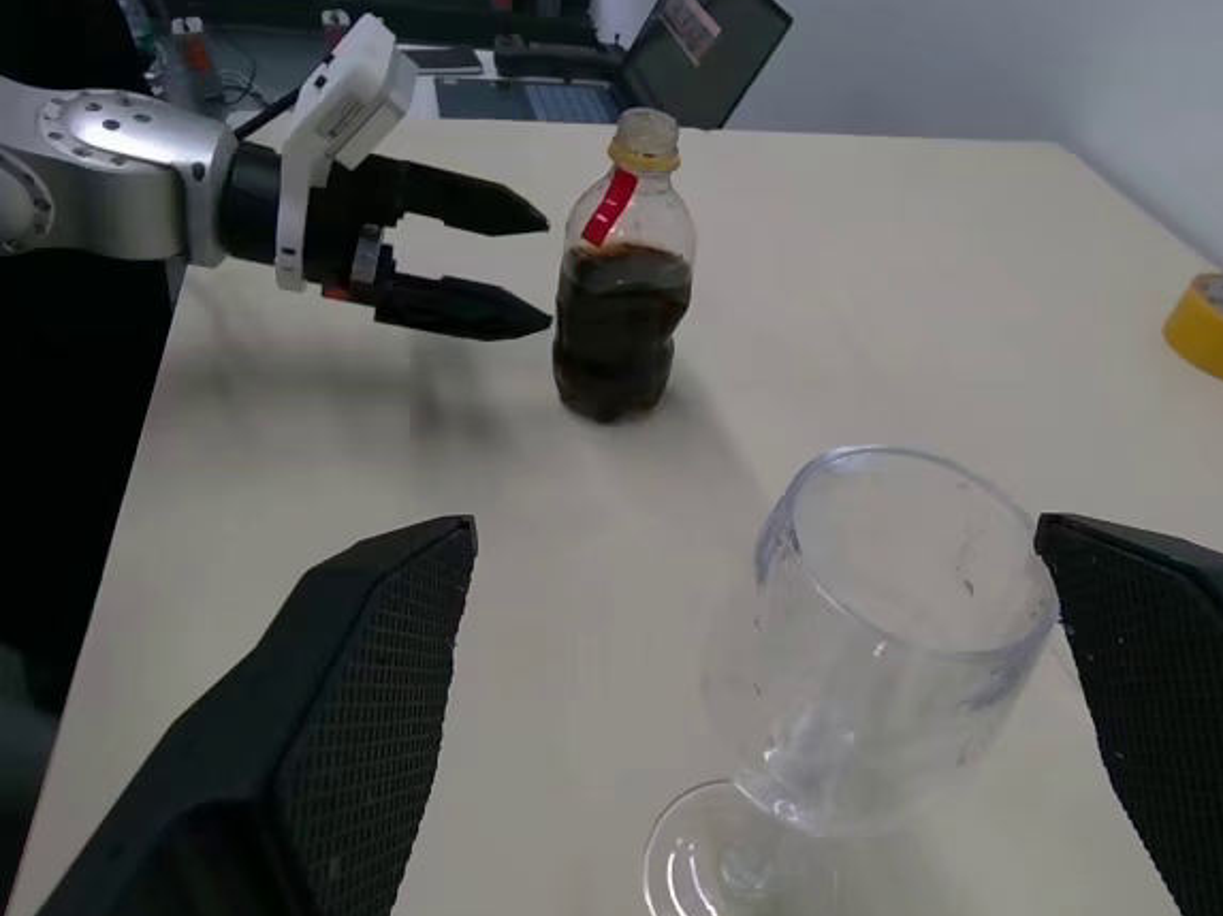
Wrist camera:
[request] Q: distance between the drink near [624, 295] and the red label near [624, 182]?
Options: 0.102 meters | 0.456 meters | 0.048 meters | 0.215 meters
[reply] 0.048 meters
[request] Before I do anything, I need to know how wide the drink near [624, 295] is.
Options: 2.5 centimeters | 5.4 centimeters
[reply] 5.4 centimeters
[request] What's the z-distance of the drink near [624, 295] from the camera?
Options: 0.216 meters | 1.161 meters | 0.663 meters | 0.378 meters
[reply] 0.378 meters
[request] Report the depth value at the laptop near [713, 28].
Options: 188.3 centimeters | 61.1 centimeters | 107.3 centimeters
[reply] 107.3 centimeters
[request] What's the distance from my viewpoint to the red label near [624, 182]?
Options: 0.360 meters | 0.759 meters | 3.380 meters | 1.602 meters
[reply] 0.360 meters
